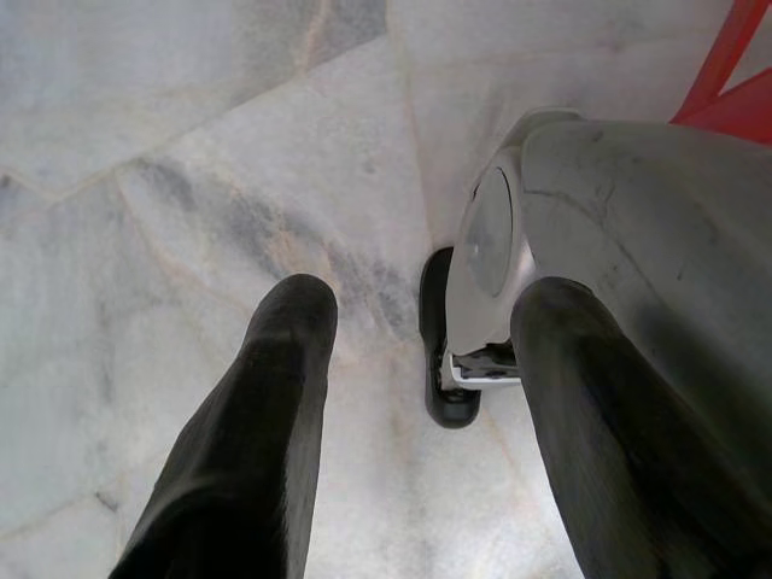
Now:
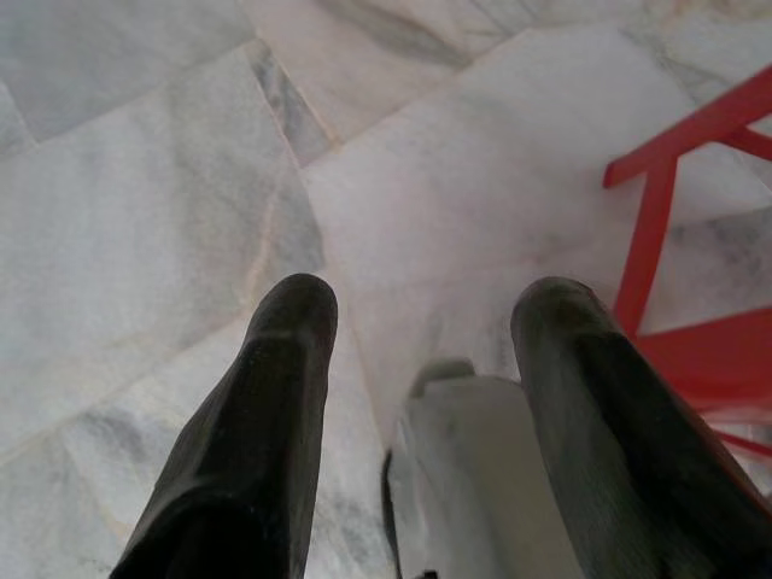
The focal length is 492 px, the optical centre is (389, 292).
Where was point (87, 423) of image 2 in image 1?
[140, 169]
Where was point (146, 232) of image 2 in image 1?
out of view
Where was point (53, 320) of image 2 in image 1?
[107, 63]
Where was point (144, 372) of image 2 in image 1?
[195, 124]
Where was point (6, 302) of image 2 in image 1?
[60, 39]
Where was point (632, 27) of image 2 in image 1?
out of view
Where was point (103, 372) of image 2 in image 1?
[155, 120]
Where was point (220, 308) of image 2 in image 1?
[274, 66]
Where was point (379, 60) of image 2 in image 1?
out of view
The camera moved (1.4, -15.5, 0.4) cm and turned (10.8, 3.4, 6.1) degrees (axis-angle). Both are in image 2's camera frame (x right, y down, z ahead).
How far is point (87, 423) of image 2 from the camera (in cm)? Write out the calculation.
Match in image 1: (140, 169)
Lens distortion: small
Corrected for the turn = (140, 169) rotated by (-10.8, -3.4, -6.1) degrees = (102, 290)
Parallax in y = 290 - 423 = -133 px
Pixels from centre = 290 - 292 = -2 px
Depth = (focal length × move down - pixels from centre × move ahead) / parallax = (492 × (-15.5) - (-2) × 0.4) / (-133) = (-7626 - (-0.8)) / (-133) = -7625.2 / (-133) = 57.3 cm
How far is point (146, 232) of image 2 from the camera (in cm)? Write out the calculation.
Match in image 1: out of view, so can't triangulate
Depth by eye ≈ 61.1 cm
